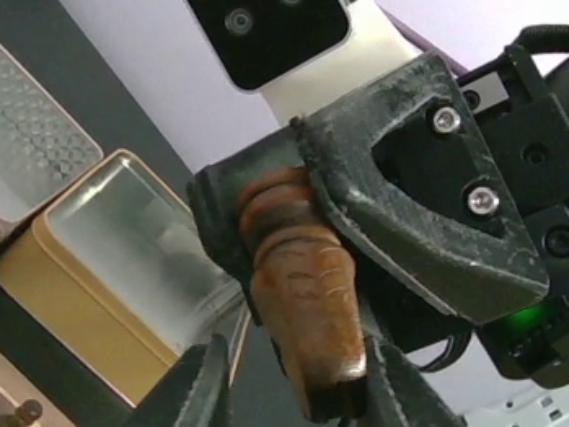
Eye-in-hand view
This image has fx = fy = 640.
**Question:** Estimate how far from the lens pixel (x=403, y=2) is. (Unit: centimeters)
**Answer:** Approx. 77.4 centimetres

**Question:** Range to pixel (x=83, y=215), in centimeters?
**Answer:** Approx. 56.7 centimetres

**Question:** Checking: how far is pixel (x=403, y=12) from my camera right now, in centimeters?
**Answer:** Approx. 77.6 centimetres

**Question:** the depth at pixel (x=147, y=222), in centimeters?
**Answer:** Approx. 60.0 centimetres

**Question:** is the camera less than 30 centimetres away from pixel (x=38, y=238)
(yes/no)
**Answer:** No

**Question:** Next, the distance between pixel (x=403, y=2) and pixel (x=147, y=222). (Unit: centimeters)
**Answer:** Approx. 42.3 centimetres

